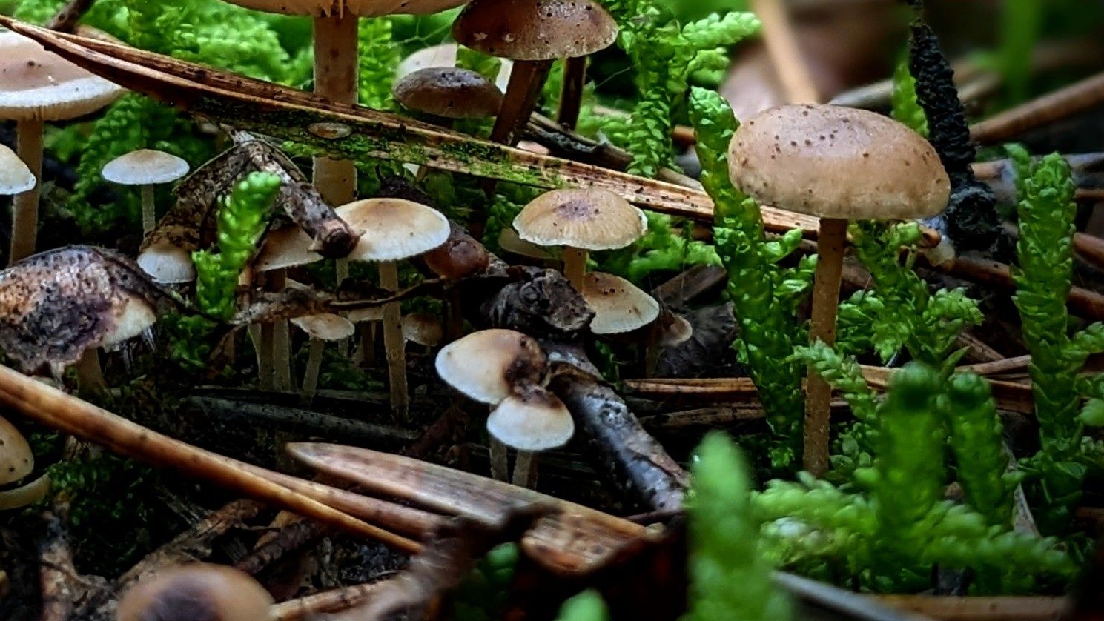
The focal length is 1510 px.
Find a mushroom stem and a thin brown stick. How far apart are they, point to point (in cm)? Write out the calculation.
Mushroom stem: pixel (824, 335), depth ≈ 9.4 cm
Thin brown stick: pixel (1, 375), depth ≈ 8.5 cm
Difference in the image plane ≈ 4.9 cm
Depth difference = 9.4 - 8.5 = 0.9 cm
Total distance = √(difference in the image plane² + depth difference²) = √(4.9² + 0.9²) = 5.0 cm
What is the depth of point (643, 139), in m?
0.114
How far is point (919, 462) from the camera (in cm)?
7.8
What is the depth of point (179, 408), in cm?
9.6
